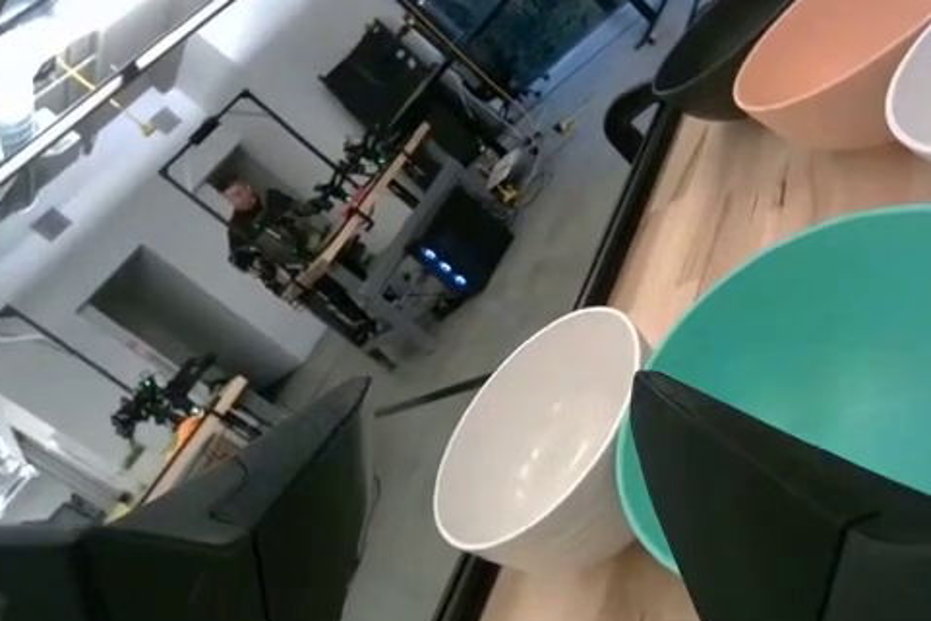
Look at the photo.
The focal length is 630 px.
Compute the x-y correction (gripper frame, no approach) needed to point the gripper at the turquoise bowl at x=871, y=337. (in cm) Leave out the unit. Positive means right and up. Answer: (+16, -5)
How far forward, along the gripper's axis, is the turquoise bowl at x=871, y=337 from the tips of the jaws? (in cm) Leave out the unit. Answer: 13
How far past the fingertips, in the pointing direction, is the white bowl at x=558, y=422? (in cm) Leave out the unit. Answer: 24
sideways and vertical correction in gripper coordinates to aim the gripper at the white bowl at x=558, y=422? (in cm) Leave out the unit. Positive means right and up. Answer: (+6, -16)
